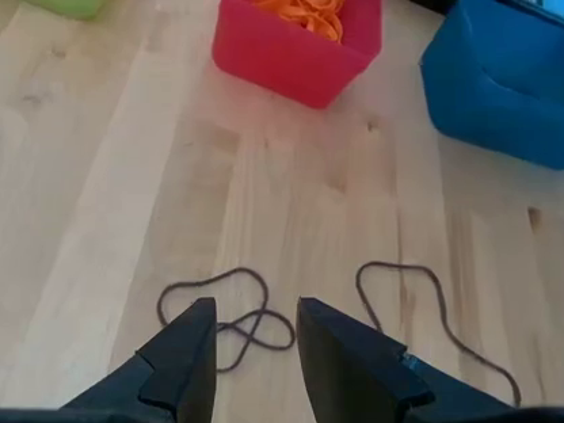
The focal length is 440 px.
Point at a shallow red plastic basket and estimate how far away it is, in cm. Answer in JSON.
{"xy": [273, 53], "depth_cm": 33.8}
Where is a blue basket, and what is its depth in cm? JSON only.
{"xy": [559, 114], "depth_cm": 37.6}
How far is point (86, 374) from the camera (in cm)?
23.6
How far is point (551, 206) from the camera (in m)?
0.416
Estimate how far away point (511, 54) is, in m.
0.458
